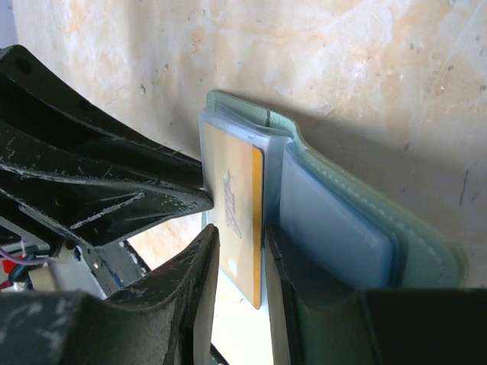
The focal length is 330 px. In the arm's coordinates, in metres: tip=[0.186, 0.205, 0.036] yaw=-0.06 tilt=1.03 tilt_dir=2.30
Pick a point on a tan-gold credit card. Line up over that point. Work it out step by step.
Tan-gold credit card: at (233, 160)
Where the gripper would land: (251, 227)
Gap right in the image ≈ -0.012 m
Gap up in the image ≈ 0.030 m
Image right, in the arm's axes = (cos(yaw), sin(yaw)) = (cos(-0.06), sin(-0.06)) = (0.998, -0.060)
Image up, in the arm's axes = (-sin(yaw), cos(yaw)) = (0.060, 0.998)
Move = gap right · image right + gap up · image up = -0.012 · (0.998, -0.060) + 0.030 · (0.060, 0.998) = (-0.010, 0.031) m
New position = tip + move = (0.186, 0.205) + (-0.010, 0.031) = (0.176, 0.236) m
Length of the move = √((-0.010)² + 0.031²) = 0.033 m
Already lined up (within 0.02 m)? 0.033 ≥ 0.02, so no
